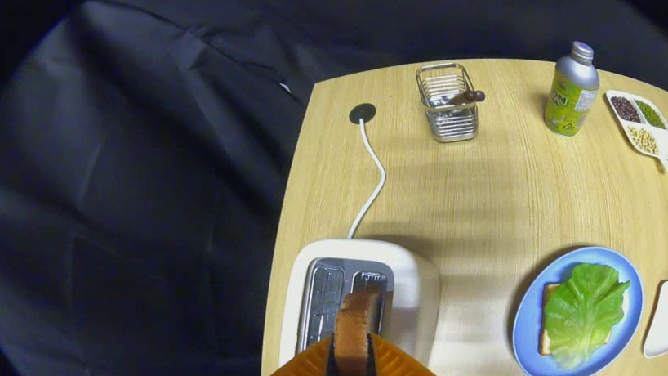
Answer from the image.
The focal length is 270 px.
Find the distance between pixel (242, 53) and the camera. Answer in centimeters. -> Around 67.3 centimeters.
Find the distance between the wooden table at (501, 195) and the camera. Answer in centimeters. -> Around 32.5 centimeters.
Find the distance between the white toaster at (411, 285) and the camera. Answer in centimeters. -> Around 18.0 centimeters.
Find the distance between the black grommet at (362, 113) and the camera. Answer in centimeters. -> Around 51.4 centimeters.
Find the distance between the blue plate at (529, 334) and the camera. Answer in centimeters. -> Around 21.2 centimeters.
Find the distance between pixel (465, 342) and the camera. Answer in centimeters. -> Around 26.1 centimeters.
